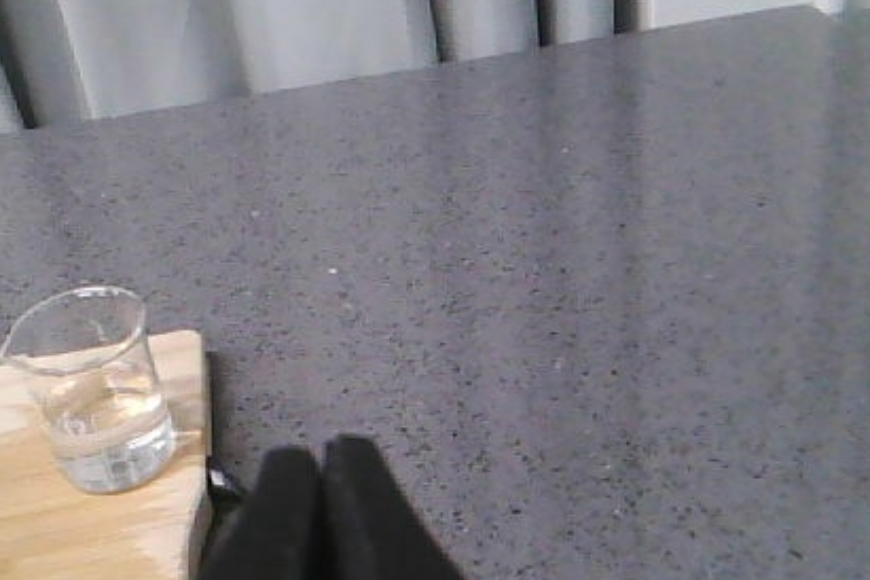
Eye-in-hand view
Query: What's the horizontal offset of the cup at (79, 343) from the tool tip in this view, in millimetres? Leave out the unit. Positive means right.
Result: -87
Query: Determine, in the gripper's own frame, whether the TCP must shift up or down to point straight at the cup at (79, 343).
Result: down
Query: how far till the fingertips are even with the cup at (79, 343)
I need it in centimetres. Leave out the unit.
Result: 23.8
